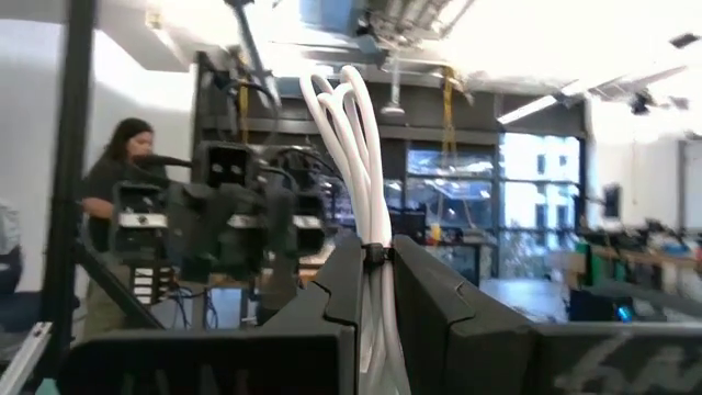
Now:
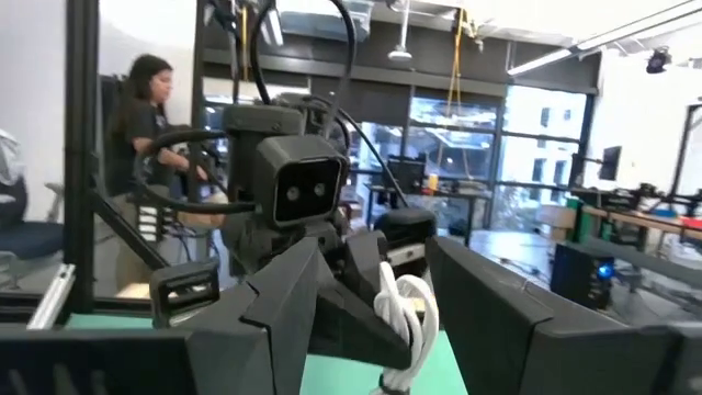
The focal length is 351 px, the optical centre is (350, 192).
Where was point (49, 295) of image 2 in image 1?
[20, 355]
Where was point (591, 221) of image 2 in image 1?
[603, 263]
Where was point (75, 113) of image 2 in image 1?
[63, 162]
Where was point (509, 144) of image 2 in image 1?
[508, 190]
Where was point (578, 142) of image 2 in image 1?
[577, 185]
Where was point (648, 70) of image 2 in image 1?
[633, 112]
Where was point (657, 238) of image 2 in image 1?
[674, 276]
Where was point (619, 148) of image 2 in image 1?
[617, 187]
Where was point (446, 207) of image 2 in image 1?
[452, 259]
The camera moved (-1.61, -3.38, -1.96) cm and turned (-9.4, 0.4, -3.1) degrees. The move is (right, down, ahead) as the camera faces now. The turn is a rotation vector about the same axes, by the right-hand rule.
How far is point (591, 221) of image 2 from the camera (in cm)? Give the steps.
Same point in image 1: (603, 263)
Lens distortion: small
Corrected for the turn = (603, 263) rotated by (9.4, -0.4, 3.1) degrees = (591, 217)
Disparity in y = 217 − 221 = -4 px, too small to triangulate
Estimated depth ≈ 330.4 cm
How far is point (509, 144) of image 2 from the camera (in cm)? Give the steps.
Same point in image 1: (508, 190)
Lens distortion: small
Corrected for the turn = (508, 190) rotated by (9.4, -0.4, 3.1) degrees = (508, 141)
Disparity in y = 141 − 144 = -3 px, too small to triangulate
Estimated depth ≈ 435.1 cm
